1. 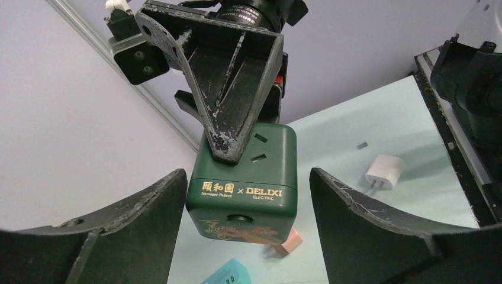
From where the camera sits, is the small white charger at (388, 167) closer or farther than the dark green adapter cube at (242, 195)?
Farther.

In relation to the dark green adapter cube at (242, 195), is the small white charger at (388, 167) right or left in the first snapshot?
Right.

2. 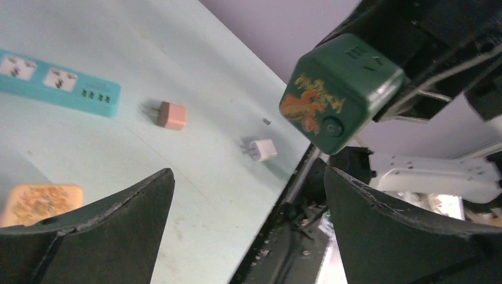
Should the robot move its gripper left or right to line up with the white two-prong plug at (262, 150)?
Right.

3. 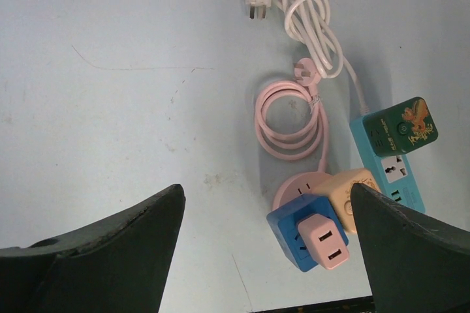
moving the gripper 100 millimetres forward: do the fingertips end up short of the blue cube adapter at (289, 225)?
No.

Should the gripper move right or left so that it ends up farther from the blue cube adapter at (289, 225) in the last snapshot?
Left.

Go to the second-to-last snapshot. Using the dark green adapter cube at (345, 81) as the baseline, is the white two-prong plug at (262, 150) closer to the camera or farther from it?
Farther.

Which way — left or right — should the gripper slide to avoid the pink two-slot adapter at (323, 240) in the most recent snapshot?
Left.

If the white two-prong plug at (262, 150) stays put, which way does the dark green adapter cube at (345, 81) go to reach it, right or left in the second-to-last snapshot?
Left.

